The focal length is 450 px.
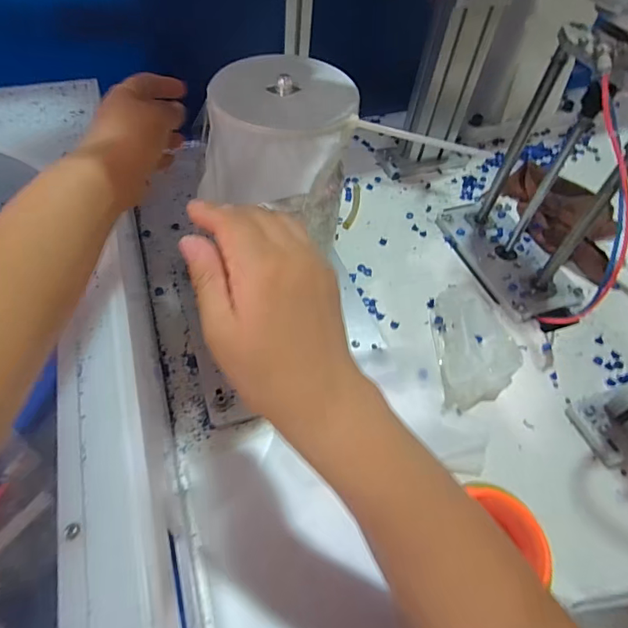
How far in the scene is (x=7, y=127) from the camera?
0.427m

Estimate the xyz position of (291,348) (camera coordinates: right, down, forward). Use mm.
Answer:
(-11, 15, 218)

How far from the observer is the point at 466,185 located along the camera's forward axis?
729 millimetres

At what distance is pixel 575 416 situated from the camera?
505 mm

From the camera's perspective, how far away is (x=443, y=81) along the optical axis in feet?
2.056

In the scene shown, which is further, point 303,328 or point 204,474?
point 204,474

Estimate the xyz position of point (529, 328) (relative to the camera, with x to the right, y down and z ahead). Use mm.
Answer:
(265, 14, 571)

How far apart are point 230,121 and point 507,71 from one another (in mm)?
644

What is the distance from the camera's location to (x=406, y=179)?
2.368 feet

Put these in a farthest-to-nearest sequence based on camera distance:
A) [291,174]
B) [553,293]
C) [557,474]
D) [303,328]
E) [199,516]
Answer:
[553,293], [557,474], [199,516], [291,174], [303,328]

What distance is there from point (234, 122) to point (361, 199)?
0.420 meters

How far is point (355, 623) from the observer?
38.2 cm

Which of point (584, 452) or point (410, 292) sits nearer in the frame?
point (584, 452)

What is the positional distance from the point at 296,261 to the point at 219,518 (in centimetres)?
29.7

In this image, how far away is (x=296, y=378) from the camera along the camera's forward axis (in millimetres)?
220

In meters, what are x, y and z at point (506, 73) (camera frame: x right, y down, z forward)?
(0.323, -0.407, 0.729)

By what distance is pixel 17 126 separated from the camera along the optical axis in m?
0.430

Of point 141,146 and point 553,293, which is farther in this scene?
point 553,293

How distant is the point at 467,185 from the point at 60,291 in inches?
25.63

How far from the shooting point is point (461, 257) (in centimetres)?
63.2

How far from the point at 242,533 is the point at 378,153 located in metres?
0.597

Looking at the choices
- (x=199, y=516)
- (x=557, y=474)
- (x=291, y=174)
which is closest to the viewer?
(x=291, y=174)

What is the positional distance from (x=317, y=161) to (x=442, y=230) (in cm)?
41.5
